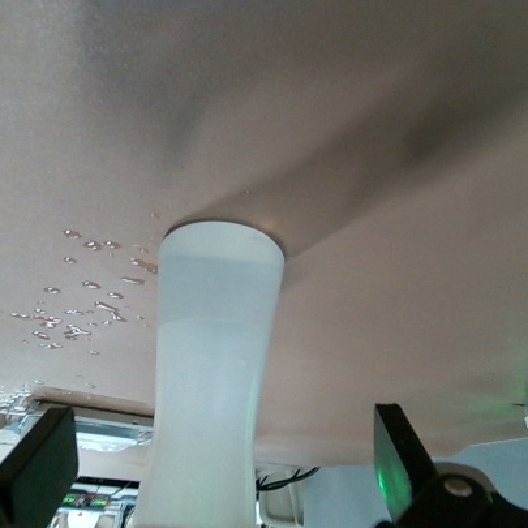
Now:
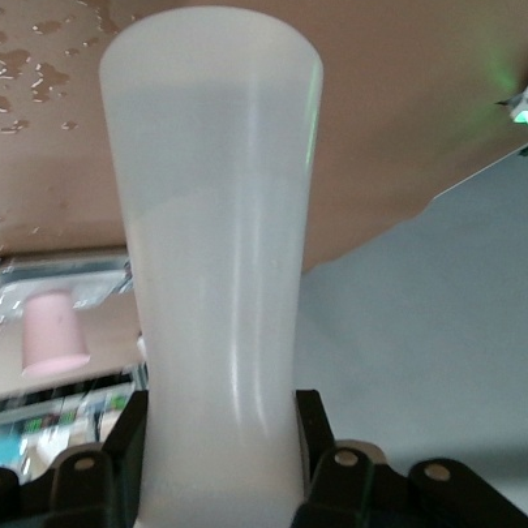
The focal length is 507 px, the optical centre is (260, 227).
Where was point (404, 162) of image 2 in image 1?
[419, 420]
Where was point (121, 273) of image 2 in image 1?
[134, 441]
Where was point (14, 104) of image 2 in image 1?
[52, 337]
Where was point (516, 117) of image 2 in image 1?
out of view
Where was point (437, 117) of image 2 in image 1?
[443, 401]
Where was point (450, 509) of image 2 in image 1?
on the gripper
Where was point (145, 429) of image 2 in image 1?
on the gripper
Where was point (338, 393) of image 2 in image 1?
out of view
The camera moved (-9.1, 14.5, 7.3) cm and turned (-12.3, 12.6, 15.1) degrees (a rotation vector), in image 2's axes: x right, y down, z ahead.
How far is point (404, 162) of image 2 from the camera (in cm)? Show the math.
Match in image 1: (419, 420)
Lens distortion: small
Corrected for the turn = (419, 420) rotated by (12.3, -12.6, -15.1) degrees = (325, 269)
Parallax in y = 269 - 162 = 107 px
Pixels from centre = 269 - 227 = 42 px
Depth = (focal length * move down - pixels from centre * move ahead) / parallax = (507 * 14.5 - 42 * 7.3) / 107 = (7351.5 - 306.6) / 107 = 7044.9 / 107 = 65.8 cm
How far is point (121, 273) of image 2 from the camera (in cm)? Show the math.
Match in image 1: (134, 441)
Lens distortion: small
Corrected for the turn = (134, 441) rotated by (12.3, -12.6, -15.1) degrees = (70, 372)
Parallax in y = 372 - 273 = 99 px
Pixels from centre = 372 - 227 = 145 px
Depth = (focal length * move down - pixels from centre * move ahead) / parallax = (507 * 14.5 - 145 * 7.3) / 99 = (7351.5 - 1058.5) / 99 = 6293 / 99 = 63.6 cm
